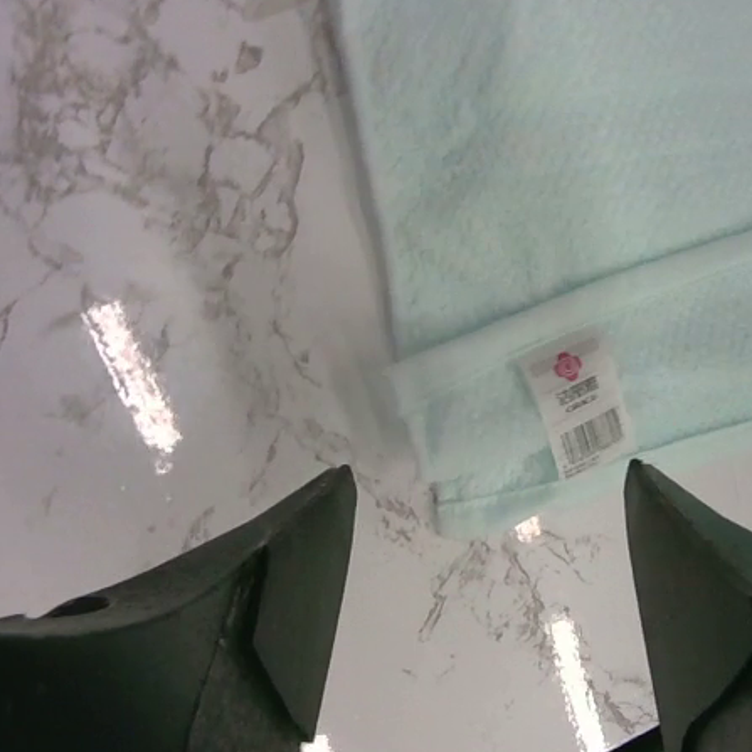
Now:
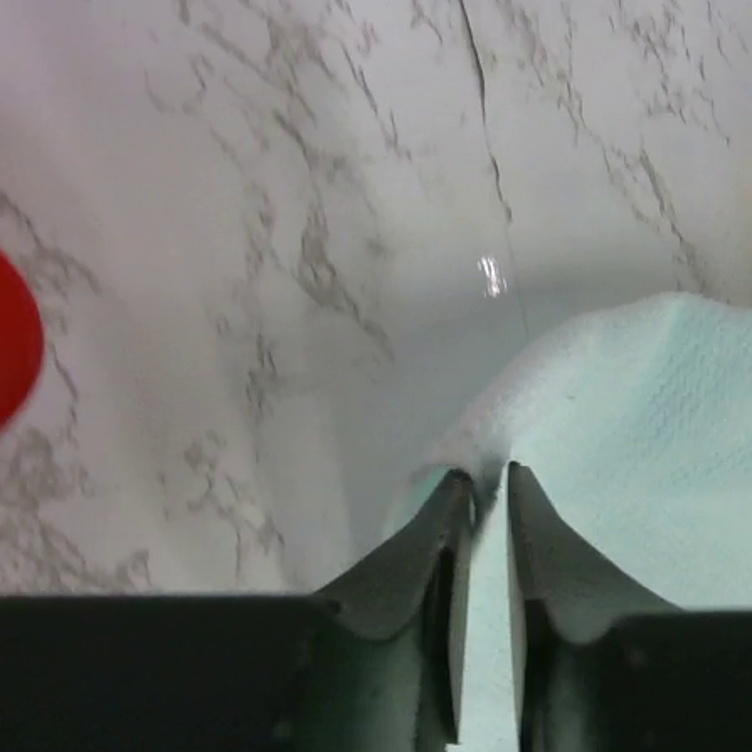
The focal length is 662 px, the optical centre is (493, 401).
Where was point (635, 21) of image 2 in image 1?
out of view
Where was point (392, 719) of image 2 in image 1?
on the gripper
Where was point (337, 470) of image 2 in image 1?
out of view
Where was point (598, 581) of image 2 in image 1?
on the gripper
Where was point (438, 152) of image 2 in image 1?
out of view
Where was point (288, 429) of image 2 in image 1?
out of view
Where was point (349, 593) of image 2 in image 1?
on the gripper
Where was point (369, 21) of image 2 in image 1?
out of view
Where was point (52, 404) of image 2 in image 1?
out of view
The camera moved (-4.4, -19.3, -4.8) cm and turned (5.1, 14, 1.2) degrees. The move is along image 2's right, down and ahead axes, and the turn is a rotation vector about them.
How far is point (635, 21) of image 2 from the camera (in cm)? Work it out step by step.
In image 1: out of view, so can't triangulate
Depth ≈ 25.9 cm
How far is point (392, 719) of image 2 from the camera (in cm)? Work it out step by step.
In image 1: it moves with the camera, so can't triangulate
Depth ≈ 5.4 cm
